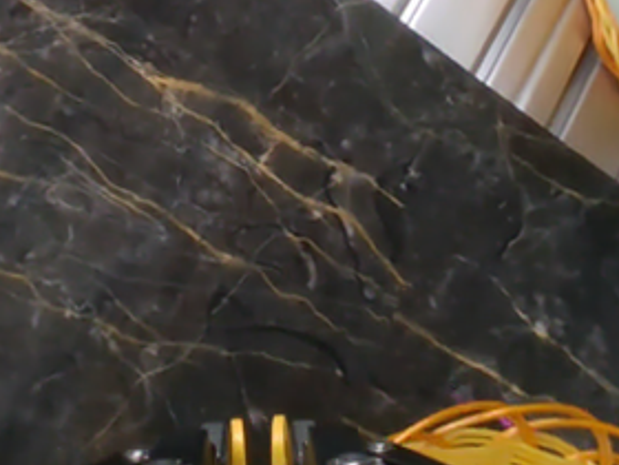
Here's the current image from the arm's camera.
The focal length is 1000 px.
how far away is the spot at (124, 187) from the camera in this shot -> The camera is separated from the spot at (124, 187) by 0.311 m.
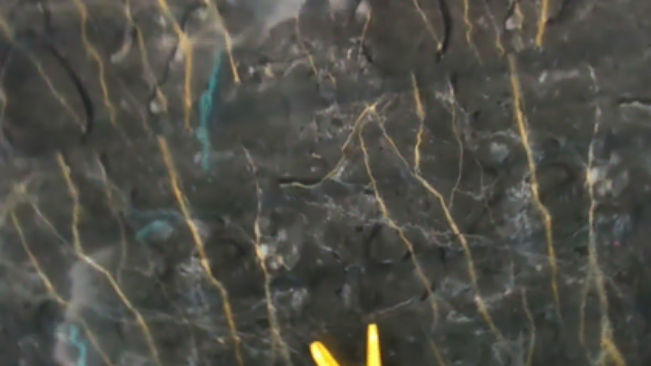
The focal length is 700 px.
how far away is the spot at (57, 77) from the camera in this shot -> The camera is separated from the spot at (57, 77) by 0.280 m.
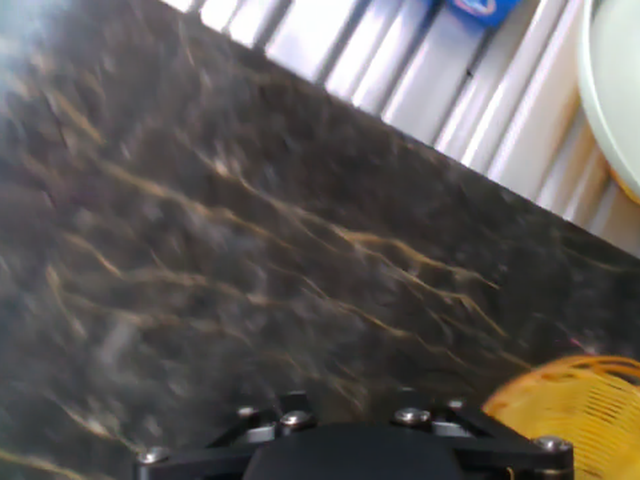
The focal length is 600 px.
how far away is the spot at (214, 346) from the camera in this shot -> The camera is separated from the spot at (214, 346) by 0.327 m.
